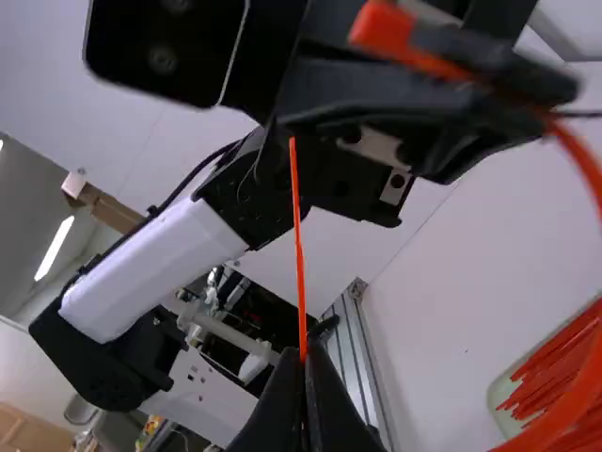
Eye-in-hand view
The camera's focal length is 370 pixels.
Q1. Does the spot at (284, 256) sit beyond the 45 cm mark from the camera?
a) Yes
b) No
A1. a

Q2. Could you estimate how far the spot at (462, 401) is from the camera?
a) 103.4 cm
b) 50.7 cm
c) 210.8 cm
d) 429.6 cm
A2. b

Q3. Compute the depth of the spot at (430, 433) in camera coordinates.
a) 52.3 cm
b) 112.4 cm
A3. a

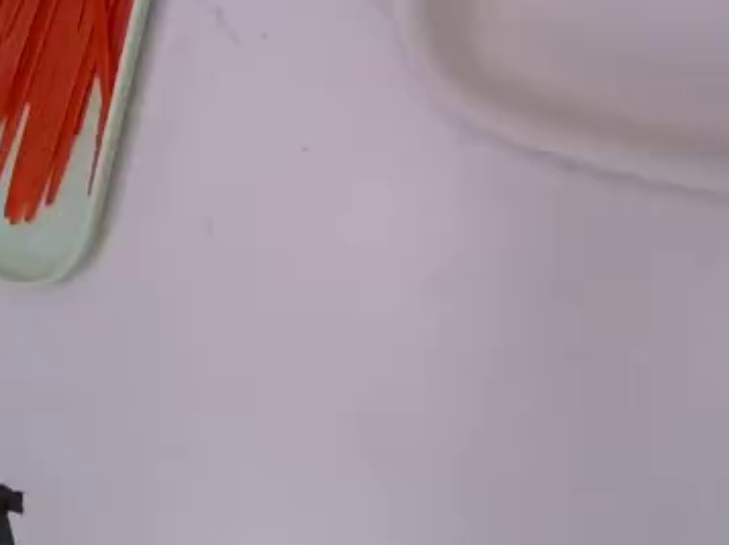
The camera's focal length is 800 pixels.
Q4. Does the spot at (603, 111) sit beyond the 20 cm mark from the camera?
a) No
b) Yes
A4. b

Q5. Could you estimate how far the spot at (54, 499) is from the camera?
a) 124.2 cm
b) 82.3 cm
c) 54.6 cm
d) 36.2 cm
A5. d

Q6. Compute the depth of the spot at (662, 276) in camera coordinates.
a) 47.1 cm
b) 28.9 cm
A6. b

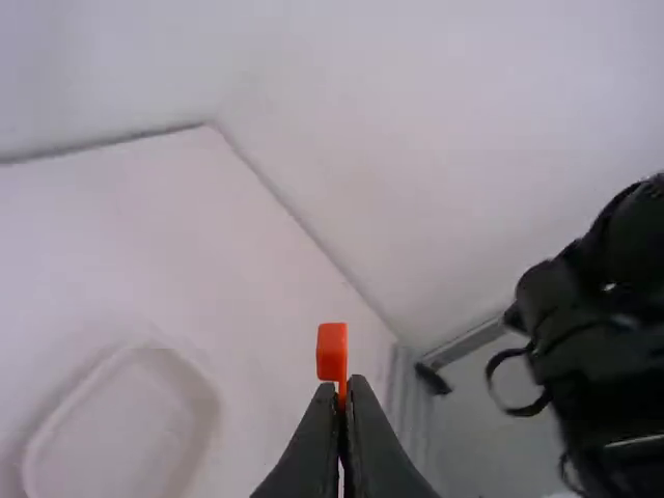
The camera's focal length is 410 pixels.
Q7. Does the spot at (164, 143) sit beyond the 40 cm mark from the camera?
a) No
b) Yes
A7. b

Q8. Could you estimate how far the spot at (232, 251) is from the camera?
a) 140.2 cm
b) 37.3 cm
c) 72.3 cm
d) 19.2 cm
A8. c

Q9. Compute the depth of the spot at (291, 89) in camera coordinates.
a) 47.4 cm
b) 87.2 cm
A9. b

